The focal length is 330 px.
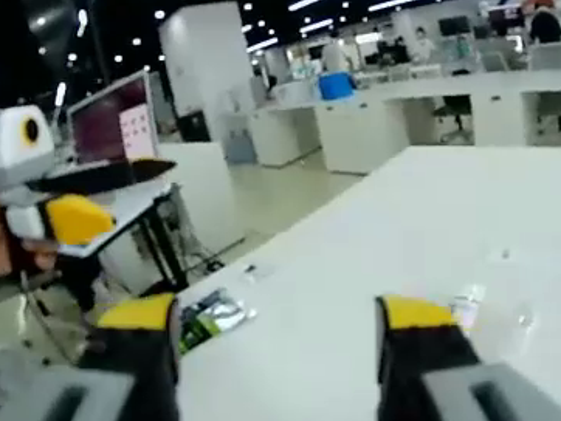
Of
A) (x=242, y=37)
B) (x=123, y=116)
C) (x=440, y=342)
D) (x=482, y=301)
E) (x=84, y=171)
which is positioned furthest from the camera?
(x=242, y=37)

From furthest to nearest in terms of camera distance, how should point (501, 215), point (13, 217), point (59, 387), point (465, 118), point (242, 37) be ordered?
1. point (242, 37)
2. point (465, 118)
3. point (501, 215)
4. point (13, 217)
5. point (59, 387)

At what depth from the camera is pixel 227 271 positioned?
65.6 centimetres

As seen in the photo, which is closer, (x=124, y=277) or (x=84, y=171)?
(x=84, y=171)

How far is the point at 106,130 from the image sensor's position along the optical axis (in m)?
0.66

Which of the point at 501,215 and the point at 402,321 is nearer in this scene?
the point at 402,321

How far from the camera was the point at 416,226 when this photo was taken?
62.2 cm

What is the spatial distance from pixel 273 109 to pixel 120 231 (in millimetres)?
3162

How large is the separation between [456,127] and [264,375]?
11.075ft

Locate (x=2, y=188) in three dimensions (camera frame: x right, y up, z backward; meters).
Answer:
(-0.228, 0.006, -0.194)

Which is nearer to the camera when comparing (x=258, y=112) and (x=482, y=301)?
(x=482, y=301)

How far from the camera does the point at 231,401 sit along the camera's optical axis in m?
0.35

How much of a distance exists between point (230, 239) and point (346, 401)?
206.0cm

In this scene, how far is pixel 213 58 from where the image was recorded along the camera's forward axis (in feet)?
13.72

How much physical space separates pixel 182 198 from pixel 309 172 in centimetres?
175.4

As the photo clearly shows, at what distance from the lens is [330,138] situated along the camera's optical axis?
3.06 meters

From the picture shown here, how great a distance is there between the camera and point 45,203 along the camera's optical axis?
0.17 m

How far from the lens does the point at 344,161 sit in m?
3.07

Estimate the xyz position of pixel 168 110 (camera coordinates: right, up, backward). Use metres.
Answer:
(-1.895, 1.630, -5.021)

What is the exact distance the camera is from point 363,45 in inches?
192.21

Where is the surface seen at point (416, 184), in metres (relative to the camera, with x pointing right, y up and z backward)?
(0.359, 0.059, -0.807)

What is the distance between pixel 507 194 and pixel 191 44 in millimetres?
4461

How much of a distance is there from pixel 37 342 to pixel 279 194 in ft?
7.97
